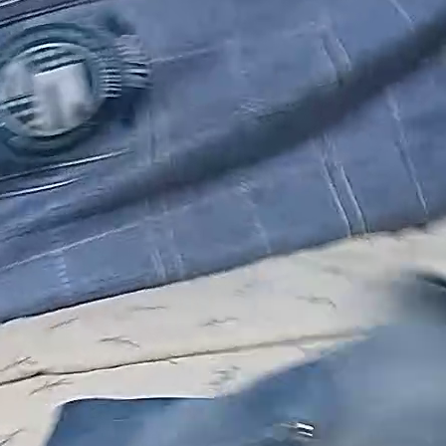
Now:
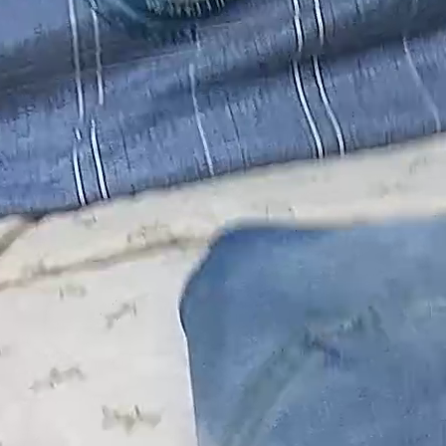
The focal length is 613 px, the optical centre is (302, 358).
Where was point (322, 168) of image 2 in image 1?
[165, 296]
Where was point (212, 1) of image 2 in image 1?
[72, 137]
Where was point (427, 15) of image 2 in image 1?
[263, 143]
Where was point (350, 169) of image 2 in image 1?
[188, 297]
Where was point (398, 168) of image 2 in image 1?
[230, 296]
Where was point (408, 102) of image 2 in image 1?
[242, 228]
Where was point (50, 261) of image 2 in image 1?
out of view
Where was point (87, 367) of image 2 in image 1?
out of view
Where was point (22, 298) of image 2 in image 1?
out of view
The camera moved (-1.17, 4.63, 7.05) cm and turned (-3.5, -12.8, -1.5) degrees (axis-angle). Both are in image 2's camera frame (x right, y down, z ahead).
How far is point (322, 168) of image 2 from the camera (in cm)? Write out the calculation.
In image 1: (165, 296)
Lens distortion: too large to triangulate
Estimated depth: about 37.5 cm
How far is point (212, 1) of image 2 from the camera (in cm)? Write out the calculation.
In image 1: (72, 137)
Lens distortion: too large to triangulate
Estimated depth: about 36.1 cm
